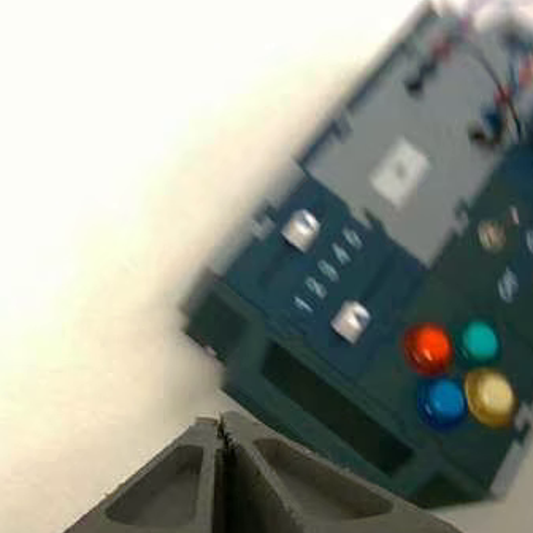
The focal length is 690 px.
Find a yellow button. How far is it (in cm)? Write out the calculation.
Location: (490, 397)
Endpoints: (490, 370), (490, 425)
Size in pixels = 425 - 370 = 55 px
Actual size ≈ 3.3 cm
Distance from the camera = focal length * actual size / size in pixels = 690 * 3.3 / 55 = 41.4 cm
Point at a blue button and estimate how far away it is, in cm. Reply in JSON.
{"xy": [440, 392], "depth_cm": 40.2}
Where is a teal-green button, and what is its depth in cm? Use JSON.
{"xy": [476, 337], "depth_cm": 42.0}
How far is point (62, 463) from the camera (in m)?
0.43
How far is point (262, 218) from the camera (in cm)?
42.5
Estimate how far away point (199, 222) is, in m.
0.51
